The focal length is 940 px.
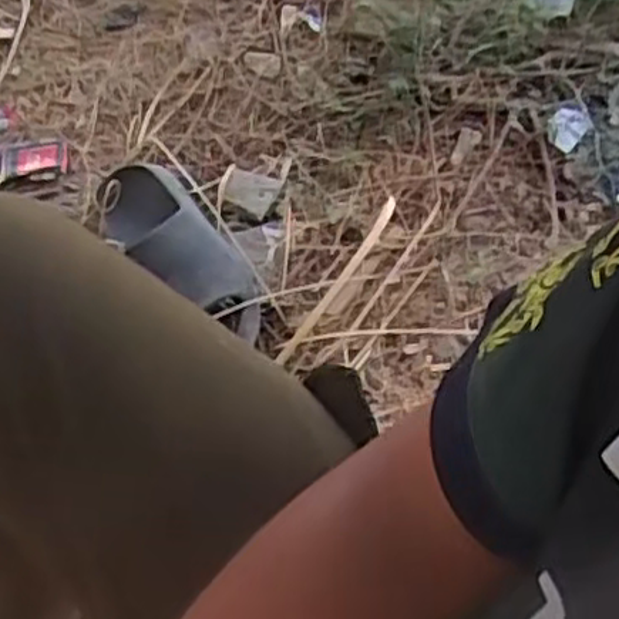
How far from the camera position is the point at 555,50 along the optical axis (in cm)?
102.7

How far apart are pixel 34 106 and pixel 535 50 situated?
22.11 inches

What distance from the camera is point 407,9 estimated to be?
1.05 m

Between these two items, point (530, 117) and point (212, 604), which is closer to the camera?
point (212, 604)

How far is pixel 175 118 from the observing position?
1.03 metres

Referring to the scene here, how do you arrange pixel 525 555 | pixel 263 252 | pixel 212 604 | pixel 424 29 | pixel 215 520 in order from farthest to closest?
pixel 424 29 → pixel 263 252 → pixel 215 520 → pixel 212 604 → pixel 525 555

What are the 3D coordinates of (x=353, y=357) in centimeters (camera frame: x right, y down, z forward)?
(4.1, 4.5, 88.3)

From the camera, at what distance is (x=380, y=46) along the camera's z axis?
103.7cm

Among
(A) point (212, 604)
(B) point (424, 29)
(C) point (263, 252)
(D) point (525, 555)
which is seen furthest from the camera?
(B) point (424, 29)

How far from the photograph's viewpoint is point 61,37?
1110 mm

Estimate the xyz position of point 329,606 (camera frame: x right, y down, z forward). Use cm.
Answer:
(0.8, 11.5, 37.0)

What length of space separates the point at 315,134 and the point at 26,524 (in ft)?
2.07

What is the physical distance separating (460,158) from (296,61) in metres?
0.22

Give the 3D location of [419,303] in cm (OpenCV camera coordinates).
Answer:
(10.4, -0.6, 90.4)

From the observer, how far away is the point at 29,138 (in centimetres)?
103.0

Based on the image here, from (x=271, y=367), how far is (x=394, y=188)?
0.52 metres

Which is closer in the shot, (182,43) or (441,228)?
(441,228)

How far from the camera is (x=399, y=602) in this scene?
36.9 centimetres

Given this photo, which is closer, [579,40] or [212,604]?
[212,604]

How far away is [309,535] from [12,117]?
0.81 m

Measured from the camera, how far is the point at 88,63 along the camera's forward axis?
107.4 centimetres

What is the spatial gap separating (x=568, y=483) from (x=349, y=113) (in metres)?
0.76

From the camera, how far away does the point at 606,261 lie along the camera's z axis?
0.31 m
